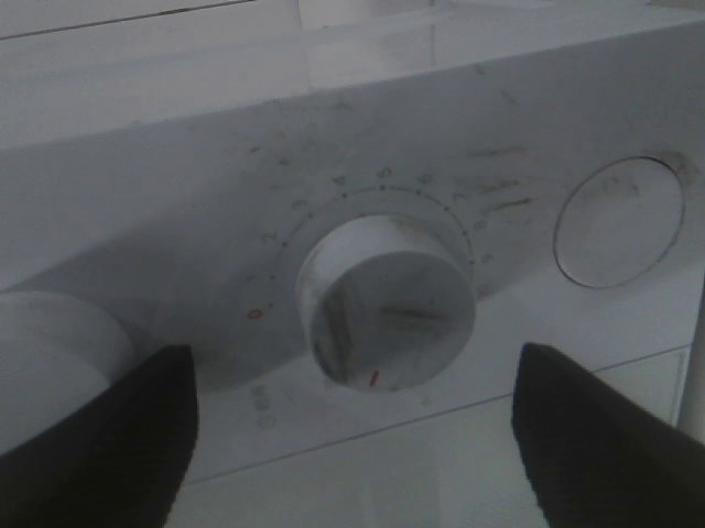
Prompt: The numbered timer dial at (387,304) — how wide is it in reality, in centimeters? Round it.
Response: 4 cm

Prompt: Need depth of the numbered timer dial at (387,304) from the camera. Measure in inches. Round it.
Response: 5 in

